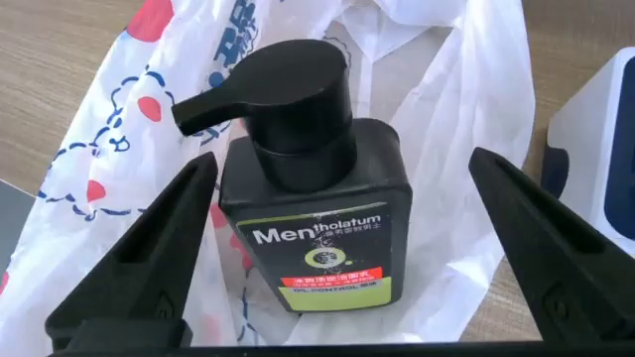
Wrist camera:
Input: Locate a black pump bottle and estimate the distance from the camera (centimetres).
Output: (313, 198), 10.9 centimetres
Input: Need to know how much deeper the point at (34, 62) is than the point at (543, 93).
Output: It's 9.0 centimetres deeper.
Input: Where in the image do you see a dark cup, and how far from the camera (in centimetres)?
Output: I'd need a view that shows the dark cup, and this one doesn't.
